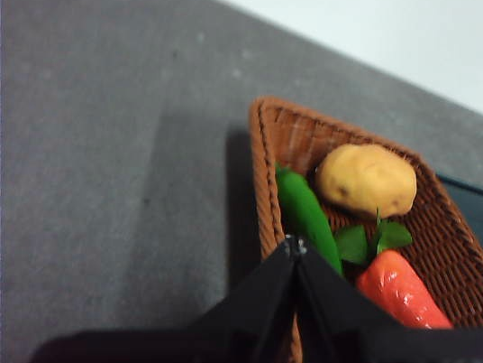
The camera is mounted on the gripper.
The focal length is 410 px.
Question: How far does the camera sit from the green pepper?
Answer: 298 millimetres.

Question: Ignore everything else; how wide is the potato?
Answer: 87 millimetres.

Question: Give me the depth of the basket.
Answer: 377 millimetres.

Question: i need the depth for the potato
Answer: 335 millimetres.

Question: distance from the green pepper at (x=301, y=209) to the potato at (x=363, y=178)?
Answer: 67 millimetres.

